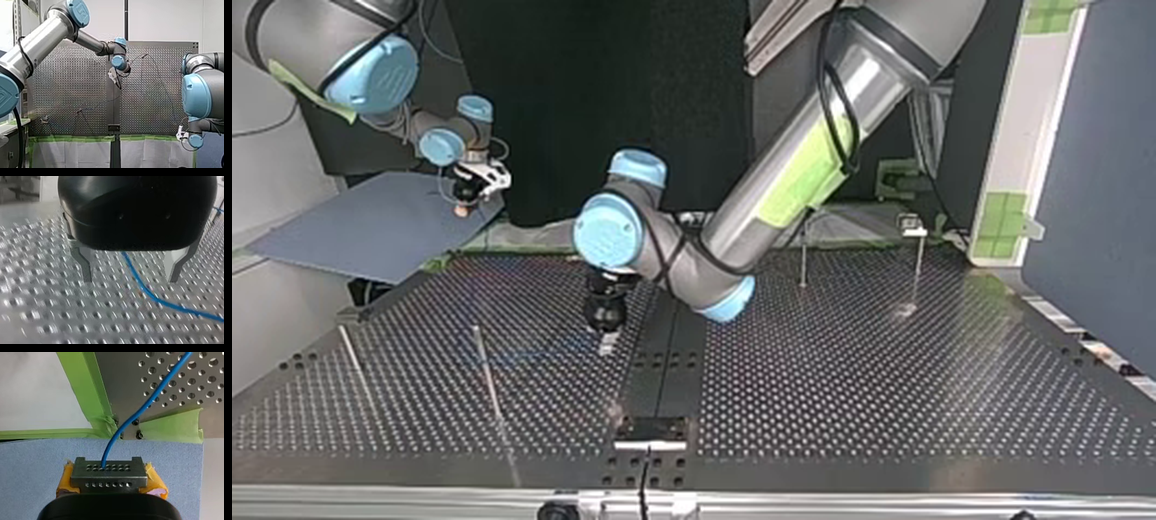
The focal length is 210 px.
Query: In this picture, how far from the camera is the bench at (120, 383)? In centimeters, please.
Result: 25.9
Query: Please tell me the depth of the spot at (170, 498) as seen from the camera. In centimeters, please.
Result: 46.8
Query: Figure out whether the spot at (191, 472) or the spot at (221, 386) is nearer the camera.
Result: spot at (221, 386)
